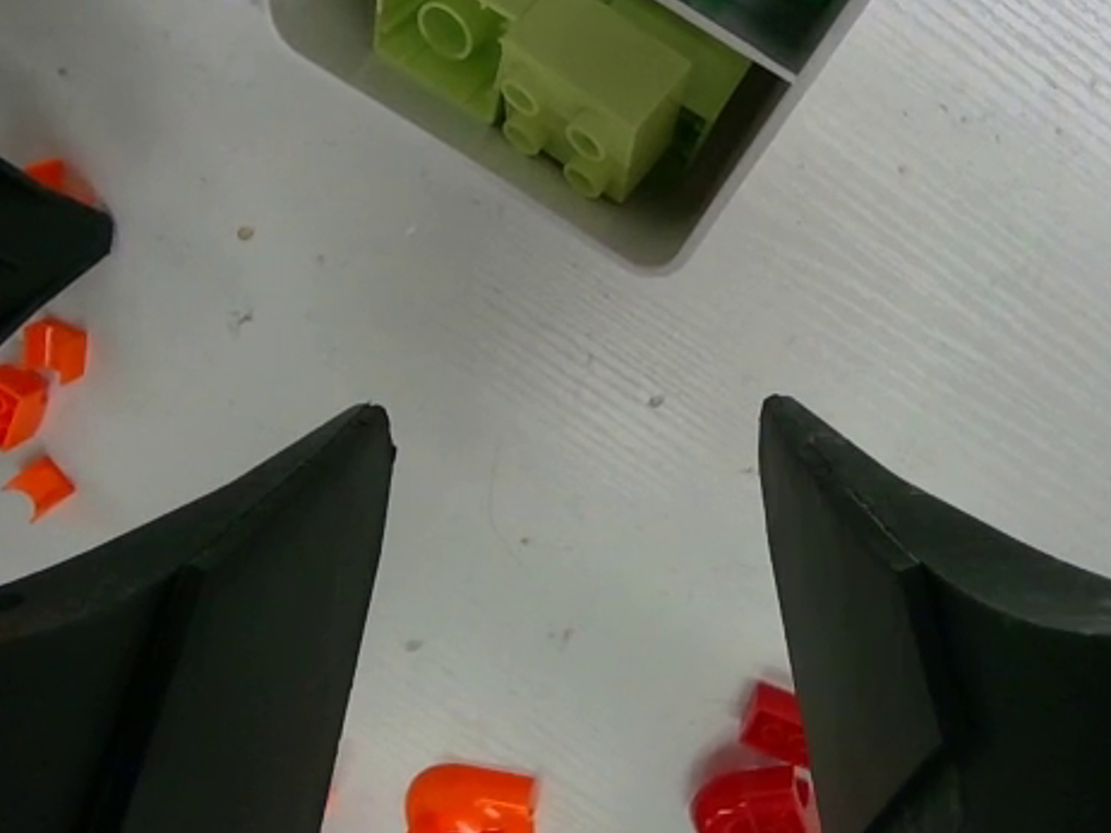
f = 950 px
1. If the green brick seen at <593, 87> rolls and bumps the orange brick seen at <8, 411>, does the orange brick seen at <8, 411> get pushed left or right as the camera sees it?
left
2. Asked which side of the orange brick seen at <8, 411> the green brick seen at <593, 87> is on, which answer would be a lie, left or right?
left
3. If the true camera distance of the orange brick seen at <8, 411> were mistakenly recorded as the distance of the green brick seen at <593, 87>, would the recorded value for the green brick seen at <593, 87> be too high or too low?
too high
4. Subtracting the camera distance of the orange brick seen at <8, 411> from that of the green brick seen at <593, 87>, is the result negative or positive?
negative
